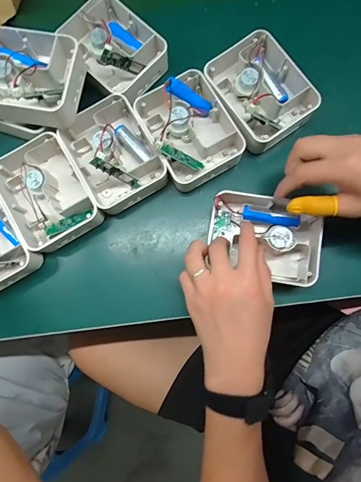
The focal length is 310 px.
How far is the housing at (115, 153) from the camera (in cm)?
40.3
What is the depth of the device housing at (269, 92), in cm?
40.7
